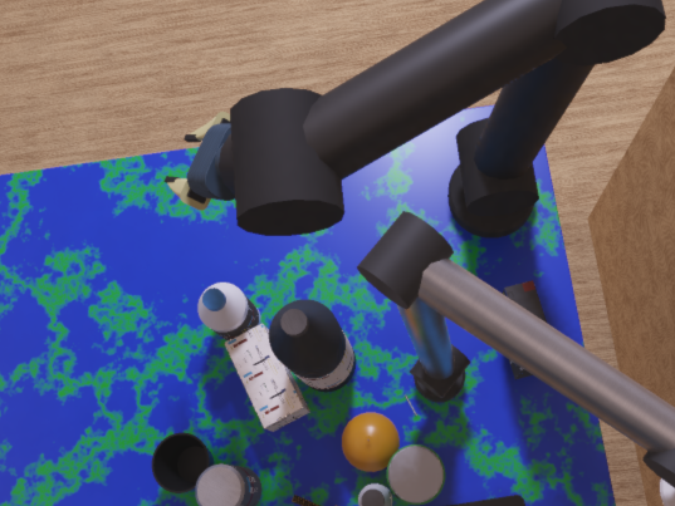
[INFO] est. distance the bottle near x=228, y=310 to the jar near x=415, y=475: 333 mm
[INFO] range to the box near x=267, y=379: 1169 mm
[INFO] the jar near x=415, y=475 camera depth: 1049 mm
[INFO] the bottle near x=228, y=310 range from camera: 1139 mm
